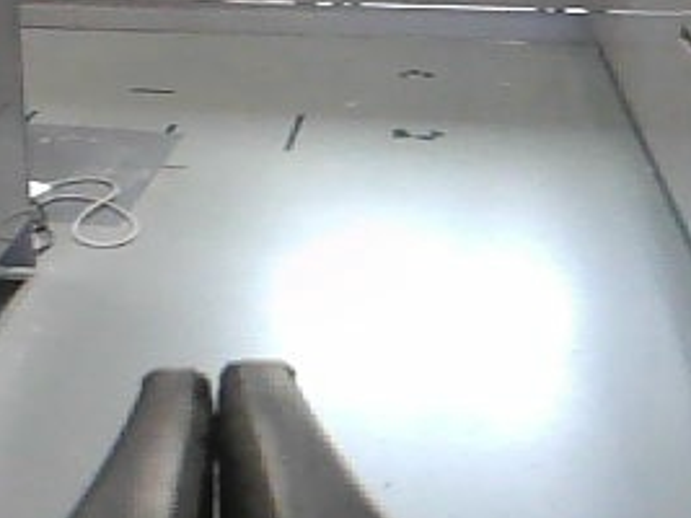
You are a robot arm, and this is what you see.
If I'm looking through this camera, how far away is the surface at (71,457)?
172.3cm
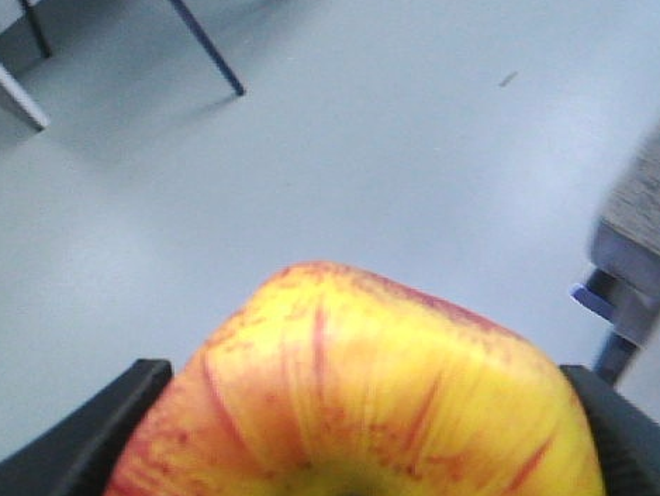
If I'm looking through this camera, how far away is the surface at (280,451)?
8.8cm
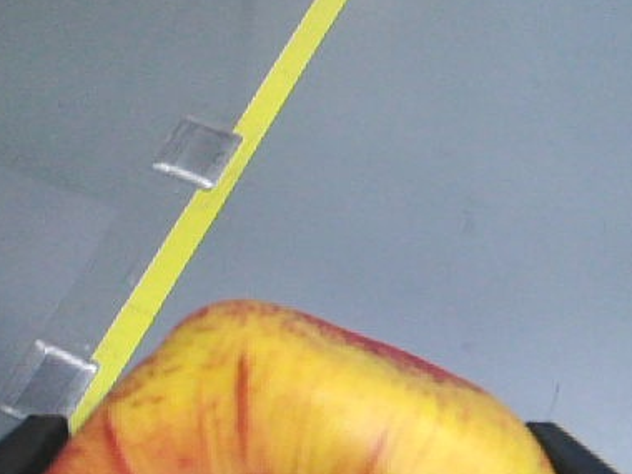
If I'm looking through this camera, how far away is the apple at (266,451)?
8.8cm
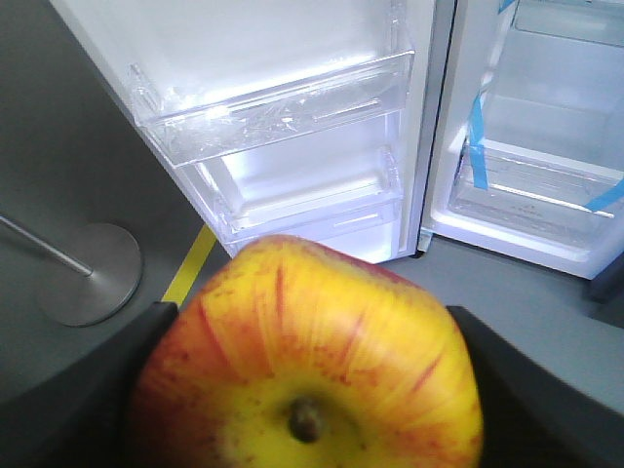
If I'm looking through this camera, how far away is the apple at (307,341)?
8.5cm
